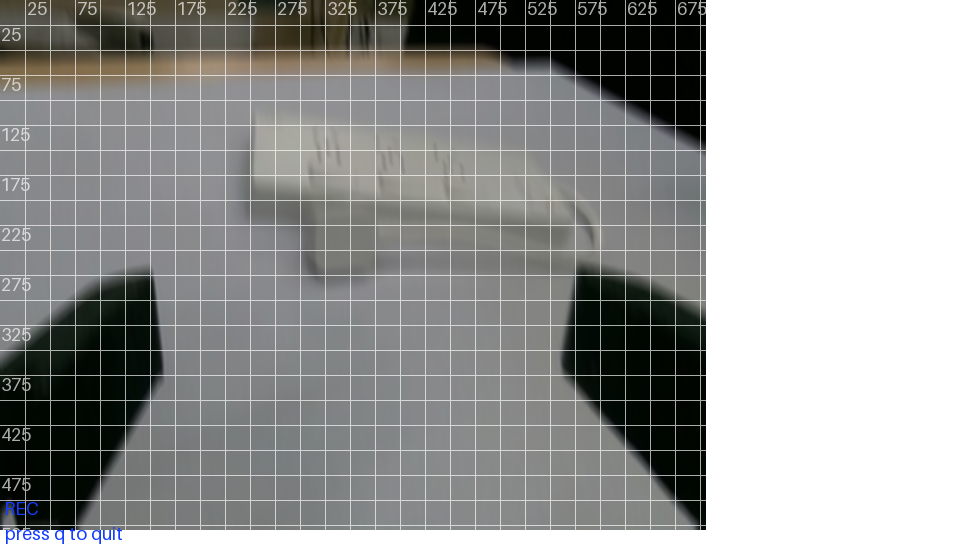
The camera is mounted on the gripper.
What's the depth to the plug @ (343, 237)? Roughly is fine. Relative to the camera, the plug @ (343, 237) sits at a depth of 25 cm.
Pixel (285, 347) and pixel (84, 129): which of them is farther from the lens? Seen from the camera, of pixel (285, 347) and pixel (84, 129) the further one is pixel (84, 129).
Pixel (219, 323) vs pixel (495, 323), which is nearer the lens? Of pixel (219, 323) and pixel (495, 323), the shallower in depth is pixel (219, 323).
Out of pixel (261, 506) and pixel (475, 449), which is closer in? Of pixel (261, 506) and pixel (475, 449), the one in front from the camera's view is pixel (261, 506).
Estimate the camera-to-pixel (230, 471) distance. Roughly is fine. The estimated depth of pixel (230, 471) from the camera is 17 cm.
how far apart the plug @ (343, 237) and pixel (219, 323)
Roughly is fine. In the real scene, the plug @ (343, 237) and pixel (219, 323) are separated by 8 cm, point to point.
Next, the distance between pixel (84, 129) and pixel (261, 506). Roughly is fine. The 3D distance between pixel (84, 129) and pixel (261, 506) comes to 27 cm.
